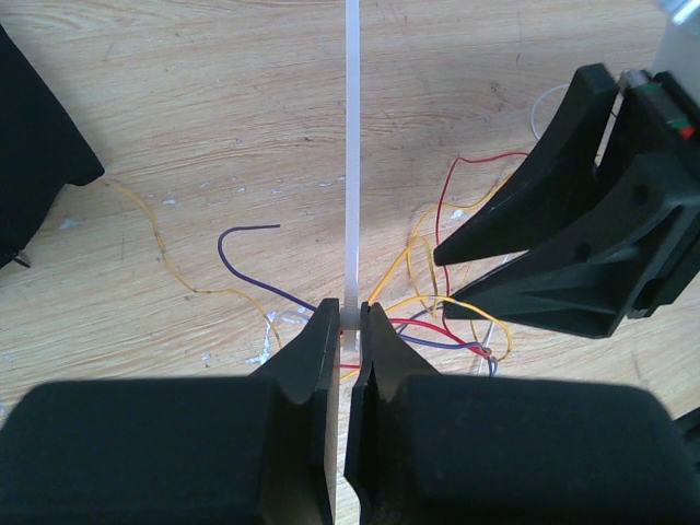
Query: Of the surface at column 374, row 83 and the surface at column 16, row 352, which lies nearer to the camera?
Result: the surface at column 16, row 352
Query: Check if the surface at column 277, row 74 is closer to camera than the surface at column 226, row 446. True or false?
Result: false
Query: How far away does the surface at column 148, row 284 sit from the point where this was shot?
Result: 29.9 centimeters
Query: Guess how far the surface at column 170, row 18 is from the lens.
Result: 32.6 centimeters
Query: Is the surface at column 674, row 165 more distant from the camera than 31 centimeters? True or false?
Result: false
Query: Length of the straight line joining the surface at column 277, row 74 and the surface at column 674, row 165?
Result: 28.8 centimeters
